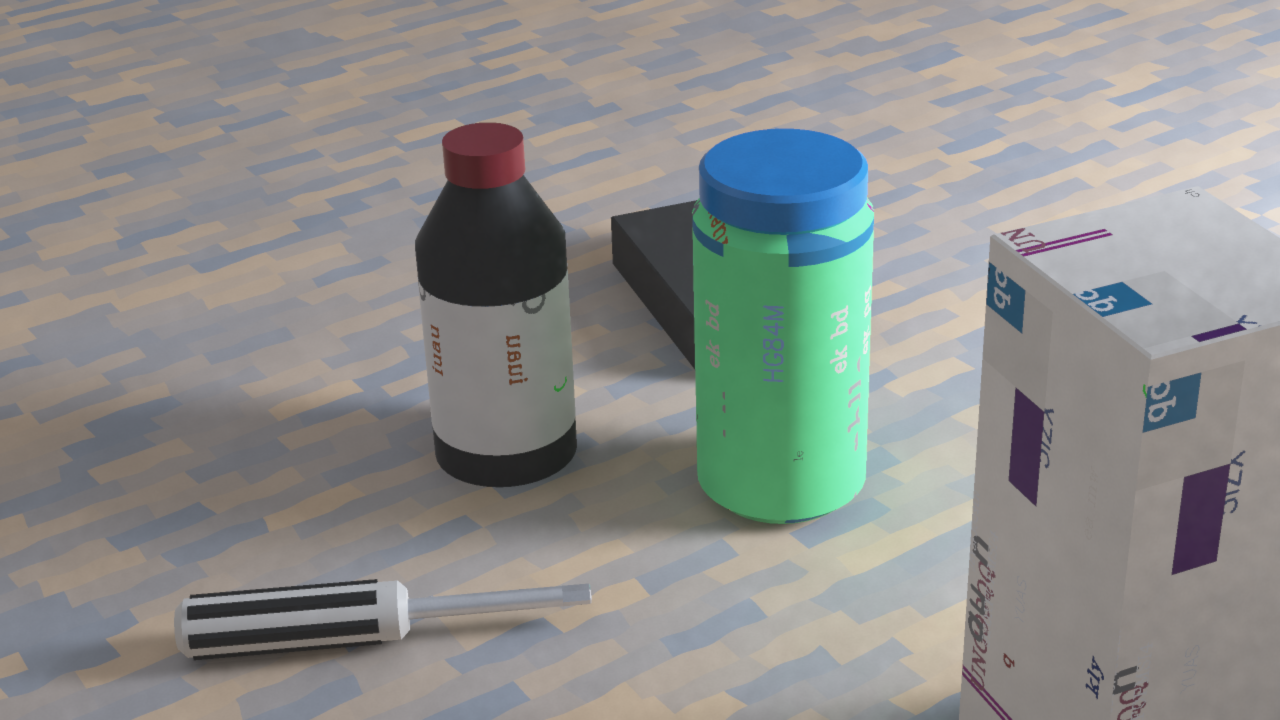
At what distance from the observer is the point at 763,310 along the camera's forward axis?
0.71 meters

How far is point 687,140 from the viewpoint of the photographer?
1.06m

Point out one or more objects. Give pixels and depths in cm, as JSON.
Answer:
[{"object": "bottle", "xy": [495, 316], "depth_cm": 74.9}]

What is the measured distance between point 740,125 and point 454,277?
1.205ft

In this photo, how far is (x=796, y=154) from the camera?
718 millimetres

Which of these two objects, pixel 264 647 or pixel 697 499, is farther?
pixel 697 499

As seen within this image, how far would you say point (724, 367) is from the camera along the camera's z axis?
72.9 cm

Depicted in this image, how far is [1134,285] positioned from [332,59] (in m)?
0.72

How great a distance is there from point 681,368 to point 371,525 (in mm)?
163

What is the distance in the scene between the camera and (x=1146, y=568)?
0.54 meters

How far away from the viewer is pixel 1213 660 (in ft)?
1.88

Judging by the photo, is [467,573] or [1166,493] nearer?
[1166,493]

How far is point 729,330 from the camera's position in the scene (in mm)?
720

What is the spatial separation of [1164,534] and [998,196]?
1.552ft

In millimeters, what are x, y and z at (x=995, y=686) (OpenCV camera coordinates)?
(111, 102, 628)

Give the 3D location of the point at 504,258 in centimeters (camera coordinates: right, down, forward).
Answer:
(-5.0, -3.7, 74.1)

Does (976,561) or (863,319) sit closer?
(976,561)

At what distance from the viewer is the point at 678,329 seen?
2.851 feet
